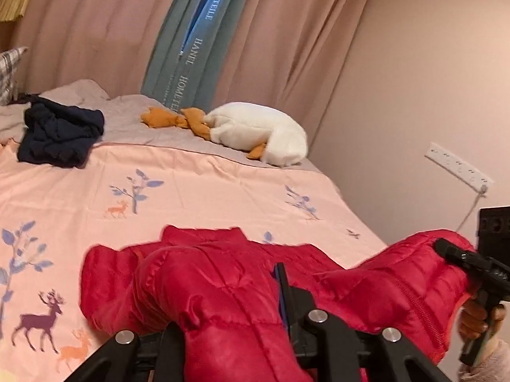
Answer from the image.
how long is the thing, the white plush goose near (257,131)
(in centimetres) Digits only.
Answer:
48.6
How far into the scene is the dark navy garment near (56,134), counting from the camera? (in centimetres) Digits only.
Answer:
50.6
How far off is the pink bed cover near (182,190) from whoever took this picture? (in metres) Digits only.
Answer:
0.711
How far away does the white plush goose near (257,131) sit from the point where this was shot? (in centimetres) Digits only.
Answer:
99.7
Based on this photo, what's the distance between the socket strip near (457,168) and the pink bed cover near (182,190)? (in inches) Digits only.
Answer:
48.6
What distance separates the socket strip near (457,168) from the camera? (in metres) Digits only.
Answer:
0.879
